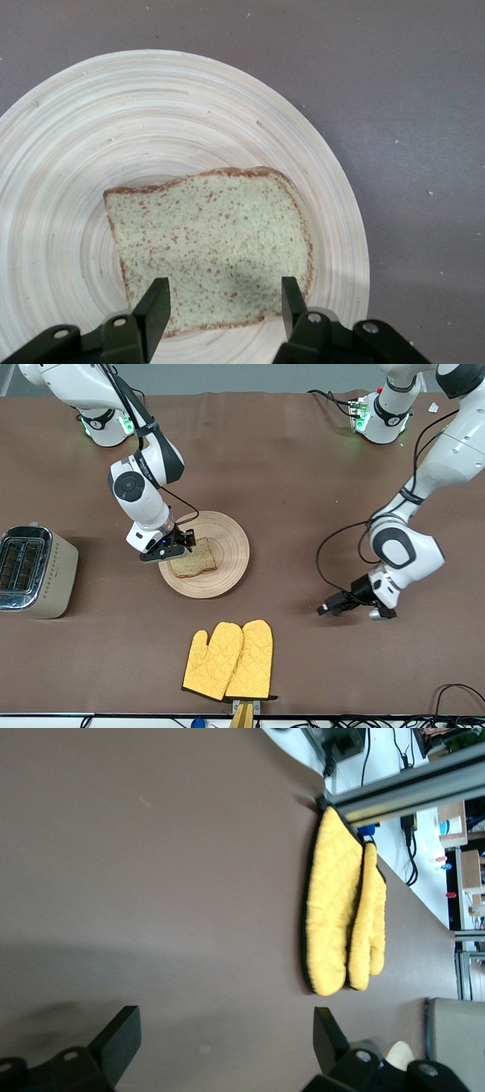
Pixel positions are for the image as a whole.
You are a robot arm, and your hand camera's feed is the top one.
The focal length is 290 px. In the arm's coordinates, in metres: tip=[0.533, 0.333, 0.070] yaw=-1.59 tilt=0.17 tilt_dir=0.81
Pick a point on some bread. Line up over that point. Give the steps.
Bread: at (213, 236)
Spot straight below the gripper: (234, 271)
Gap right in the picture: about -0.014 m
Gap up in the picture: about 0.024 m
Picture right, in the arm's axes = (cos(yaw), sin(yaw)) = (cos(-1.59), sin(-1.59)) = (-0.019, -1.000)
Picture up, in the arm's axes = (-sin(yaw), cos(yaw)) = (1.000, -0.019)
Move = gap right * picture right + gap up * picture up = -0.014 * (-0.019, -1.000) + 0.024 * (1.000, -0.019) = (0.024, 0.014) m
New position = tip + move = (0.533, 0.333) + (0.024, 0.014) = (0.557, 0.347) m
Length of the move = sqrt(0.024^2 + 0.014^2) = 0.028 m
Lined up before moving (within 0.02 m)? 0.028 >= 0.02, so no
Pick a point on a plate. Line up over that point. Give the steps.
Plate: at (84, 136)
Spot straight below the gripper: (234, 271)
Gap right in the picture: about -0.108 m
Gap up in the picture: about 0.094 m
Picture right, in the arm's axes = (cos(yaw), sin(yaw)) = (cos(-1.59), sin(-1.59)) = (-0.019, -1.000)
Picture up, in the arm's axes = (-sin(yaw), cos(yaw)) = (1.000, -0.019)
Move = gap right * picture right + gap up * picture up = -0.108 * (-0.019, -1.000) + 0.094 * (1.000, -0.019) = (0.096, 0.106) m
New position = tip + move = (0.533, 0.333) + (0.096, 0.106) = (0.629, 0.439) m
Length of the move = sqrt(0.096^2 + 0.106^2) = 0.143 m
Lined up before moving (within 0.02 m)? 0.143 >= 0.02, so no
